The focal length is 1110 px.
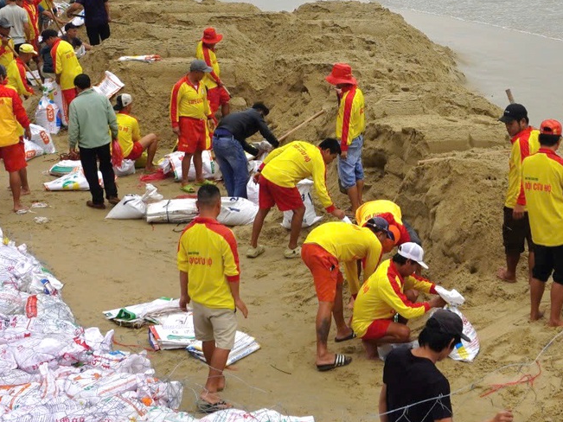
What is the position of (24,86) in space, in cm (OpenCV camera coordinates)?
(-304, -149, 1326)

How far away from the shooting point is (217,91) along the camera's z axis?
35.6ft

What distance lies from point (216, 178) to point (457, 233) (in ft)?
10.8

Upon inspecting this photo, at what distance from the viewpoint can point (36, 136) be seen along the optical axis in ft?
41.1

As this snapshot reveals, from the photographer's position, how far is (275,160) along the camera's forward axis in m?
8.80

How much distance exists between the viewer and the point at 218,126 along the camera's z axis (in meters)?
9.94

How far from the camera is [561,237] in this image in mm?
7031

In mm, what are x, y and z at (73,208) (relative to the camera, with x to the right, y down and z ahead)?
(-1960, -29, 10625)

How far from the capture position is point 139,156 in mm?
11919

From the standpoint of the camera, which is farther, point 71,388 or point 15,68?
point 15,68

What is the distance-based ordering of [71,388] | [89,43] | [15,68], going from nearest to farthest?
[71,388] < [15,68] < [89,43]

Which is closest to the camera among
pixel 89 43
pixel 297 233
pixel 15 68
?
pixel 297 233

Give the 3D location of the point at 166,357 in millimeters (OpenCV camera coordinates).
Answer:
(-750, 958, 7394)

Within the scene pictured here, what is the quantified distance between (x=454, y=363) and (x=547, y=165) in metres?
1.38

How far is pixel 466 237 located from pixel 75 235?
3.46 metres

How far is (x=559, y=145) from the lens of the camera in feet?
31.3

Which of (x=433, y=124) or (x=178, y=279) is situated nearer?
(x=178, y=279)

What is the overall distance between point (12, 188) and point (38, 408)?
184 inches

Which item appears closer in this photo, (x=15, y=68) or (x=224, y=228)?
(x=224, y=228)

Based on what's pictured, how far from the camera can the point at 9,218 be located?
403 inches

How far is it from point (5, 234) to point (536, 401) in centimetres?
517

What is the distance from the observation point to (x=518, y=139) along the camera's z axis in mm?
7457

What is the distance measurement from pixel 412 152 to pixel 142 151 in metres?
3.21
